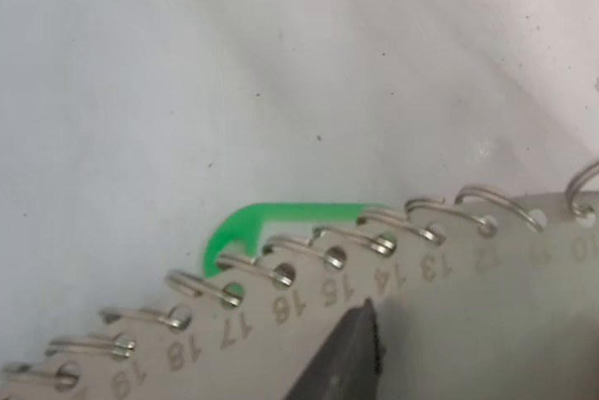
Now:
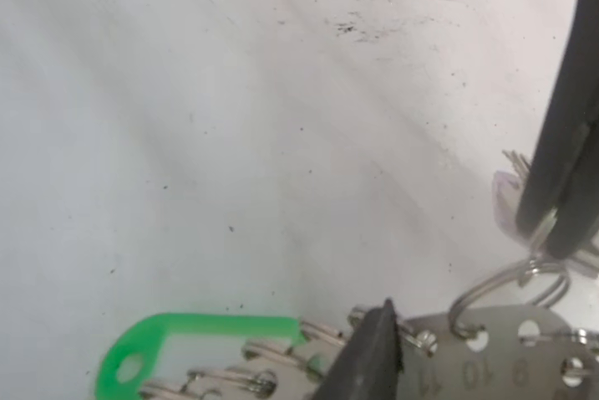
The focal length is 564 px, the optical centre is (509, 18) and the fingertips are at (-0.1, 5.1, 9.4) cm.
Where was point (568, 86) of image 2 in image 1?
out of view
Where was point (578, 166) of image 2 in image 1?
out of view
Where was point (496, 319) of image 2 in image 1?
out of view
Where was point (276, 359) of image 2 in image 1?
[394, 223]
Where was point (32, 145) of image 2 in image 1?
[137, 46]
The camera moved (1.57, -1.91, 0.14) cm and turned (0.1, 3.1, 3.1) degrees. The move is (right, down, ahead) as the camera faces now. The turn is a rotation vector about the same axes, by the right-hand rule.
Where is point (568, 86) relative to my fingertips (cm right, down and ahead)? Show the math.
Same point in image 1: out of view, so can't triangulate
Depth by eye: about 8.1 cm
Right of the camera = (x - centre x) * depth / focal length = (568 - 509) * 8.1 / 564 = 0.8 cm
Down from the camera = (y - centre y) * depth / focal length = (86 - 18) * 8.1 / 564 = 1.0 cm
Offset = (right, down, depth) - fingertips = (0.8, 1.0, 8.1) - (-0.1, 5.1, 9.4) = (0.9, -4.1, -1.3) cm
If I closed now, would that point be between the fingertips? no
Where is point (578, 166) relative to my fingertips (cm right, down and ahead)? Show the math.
Same point in image 1: out of view, so can't triangulate
Depth by eye: about 8.2 cm
Right of the camera: about 1.0 cm
Down from the camera: about 2.0 cm
Offset = (right, down, depth) - fingertips = (1.0, 2.0, 8.2) - (-0.1, 5.1, 9.4) = (1.1, -3.1, -1.2) cm
If I closed now, would that point be between the fingertips? no
